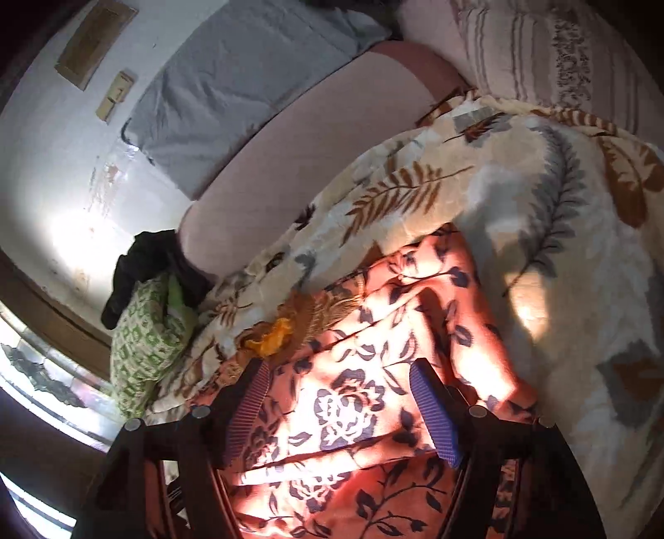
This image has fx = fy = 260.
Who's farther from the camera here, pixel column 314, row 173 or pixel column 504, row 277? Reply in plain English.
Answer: My answer is pixel column 314, row 173.
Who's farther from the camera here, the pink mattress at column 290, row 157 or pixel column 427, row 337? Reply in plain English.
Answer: My answer is the pink mattress at column 290, row 157.
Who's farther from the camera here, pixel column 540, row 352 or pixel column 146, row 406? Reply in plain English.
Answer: My answer is pixel column 146, row 406.
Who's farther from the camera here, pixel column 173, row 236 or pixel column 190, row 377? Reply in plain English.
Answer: My answer is pixel column 173, row 236.
